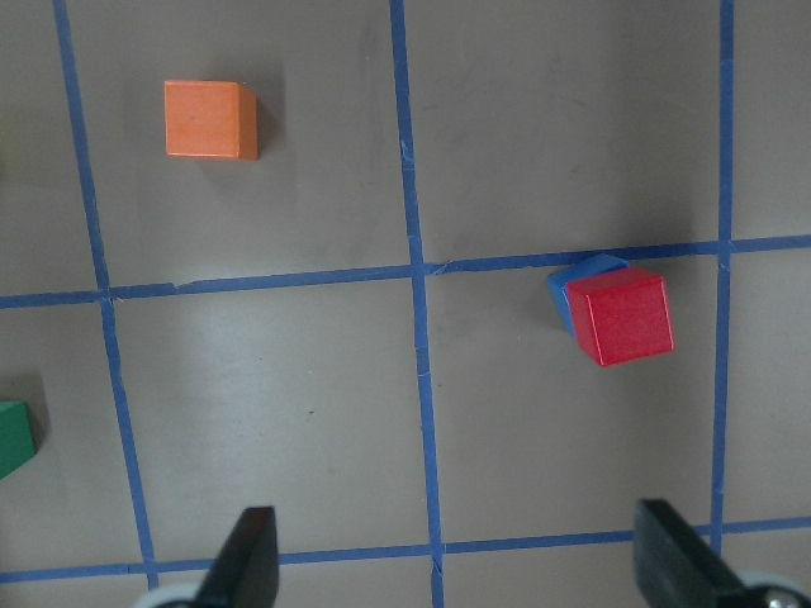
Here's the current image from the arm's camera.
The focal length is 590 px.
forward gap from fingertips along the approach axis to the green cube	29.4 cm.
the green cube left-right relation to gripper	Left.
